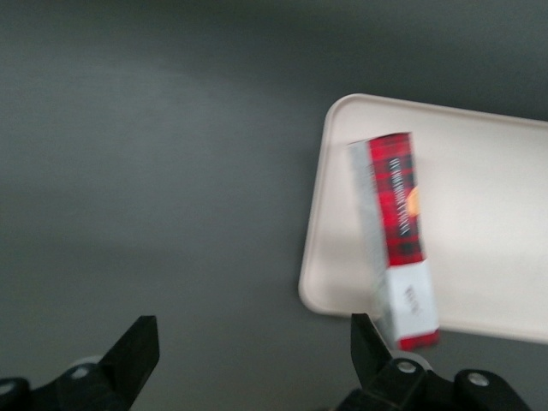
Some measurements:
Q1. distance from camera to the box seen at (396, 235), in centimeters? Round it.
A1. Approximately 31 centimeters.

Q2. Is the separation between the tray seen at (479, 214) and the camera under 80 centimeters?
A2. Yes.

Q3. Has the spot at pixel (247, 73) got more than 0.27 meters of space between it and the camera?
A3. Yes.

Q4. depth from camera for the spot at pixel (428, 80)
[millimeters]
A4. I'd say 384 millimeters.

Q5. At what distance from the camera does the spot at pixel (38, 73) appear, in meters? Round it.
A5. It's roughly 0.38 meters from the lens.

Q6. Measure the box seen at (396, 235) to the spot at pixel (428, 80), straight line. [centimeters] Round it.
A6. The distance is about 20 centimeters.

